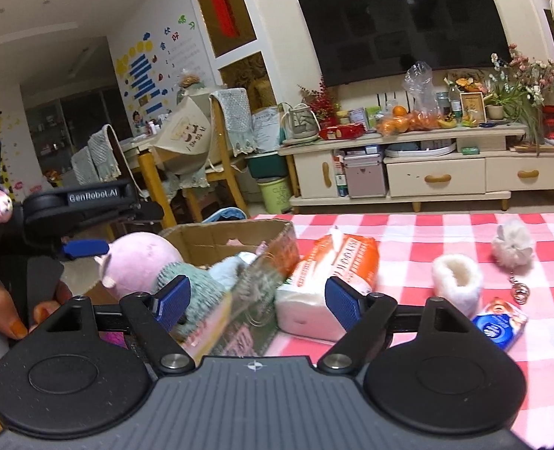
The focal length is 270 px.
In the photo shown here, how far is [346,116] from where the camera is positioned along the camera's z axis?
1.393m

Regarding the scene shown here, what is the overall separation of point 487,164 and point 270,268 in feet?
4.063

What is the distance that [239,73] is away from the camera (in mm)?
1690

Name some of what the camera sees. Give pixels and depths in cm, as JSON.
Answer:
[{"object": "table", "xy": [404, 235], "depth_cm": 40.2}]

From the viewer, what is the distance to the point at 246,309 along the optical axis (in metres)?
0.235

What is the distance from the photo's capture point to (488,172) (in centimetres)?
97.9

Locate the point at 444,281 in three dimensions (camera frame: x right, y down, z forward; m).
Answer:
(0.162, 0.056, 0.227)

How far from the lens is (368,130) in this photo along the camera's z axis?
4.338 ft

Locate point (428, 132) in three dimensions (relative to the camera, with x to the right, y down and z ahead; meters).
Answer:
(0.702, -0.412, 1.080)

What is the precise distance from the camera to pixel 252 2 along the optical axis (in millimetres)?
1359

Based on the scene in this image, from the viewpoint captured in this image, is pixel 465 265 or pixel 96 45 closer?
pixel 465 265

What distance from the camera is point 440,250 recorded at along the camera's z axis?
337 mm

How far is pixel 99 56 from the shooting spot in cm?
256.7

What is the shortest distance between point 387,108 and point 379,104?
0.274ft

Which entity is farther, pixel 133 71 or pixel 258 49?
pixel 133 71

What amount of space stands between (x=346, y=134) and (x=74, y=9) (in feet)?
8.671

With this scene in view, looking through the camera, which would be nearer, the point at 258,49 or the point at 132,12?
the point at 258,49

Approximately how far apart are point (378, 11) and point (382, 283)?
1.463m
